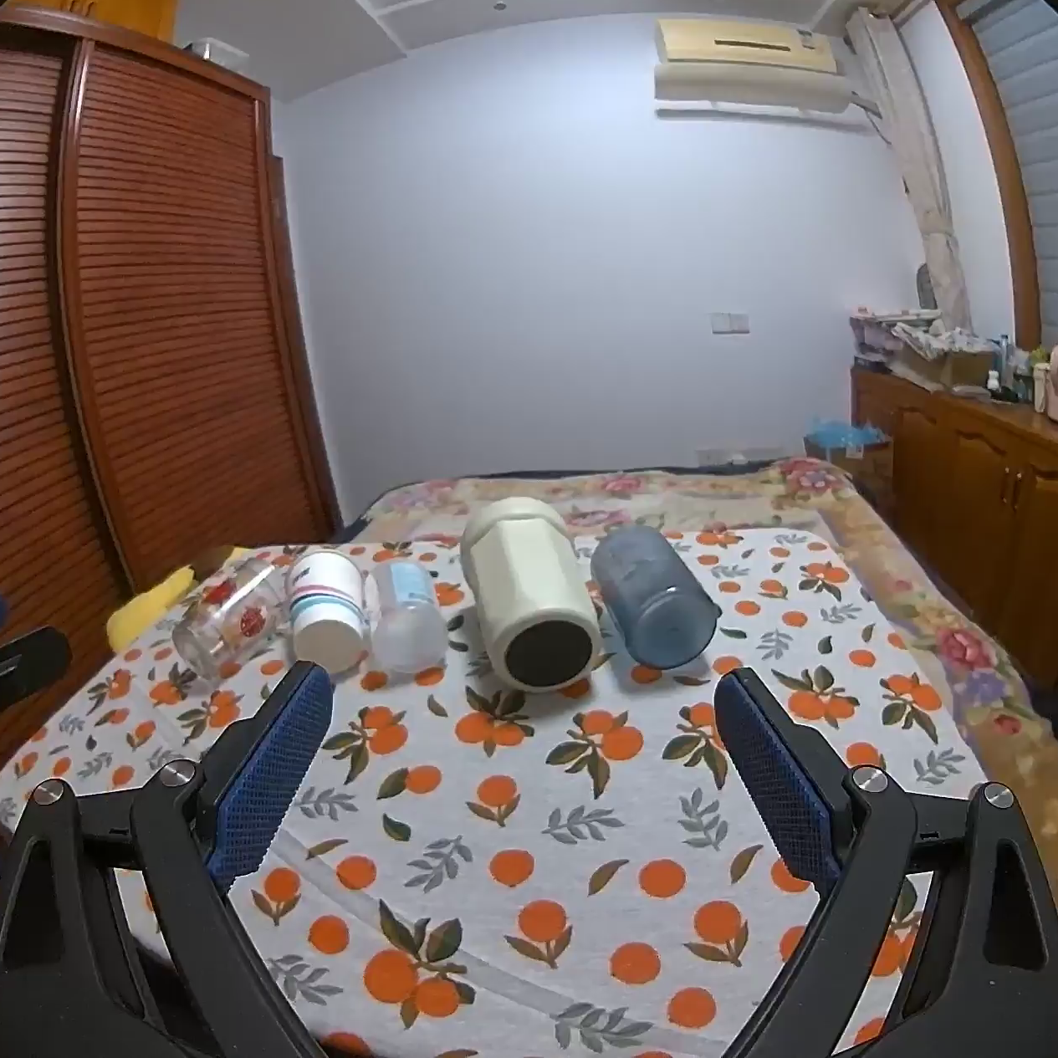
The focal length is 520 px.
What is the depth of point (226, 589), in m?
0.37
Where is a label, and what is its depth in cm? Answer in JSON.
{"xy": [413, 588], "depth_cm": 36.3}
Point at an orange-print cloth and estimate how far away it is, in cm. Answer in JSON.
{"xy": [488, 867], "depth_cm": 20.4}
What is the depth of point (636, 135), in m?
1.72
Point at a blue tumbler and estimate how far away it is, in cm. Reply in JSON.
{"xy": [660, 606], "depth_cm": 30.6}
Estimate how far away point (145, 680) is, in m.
0.35
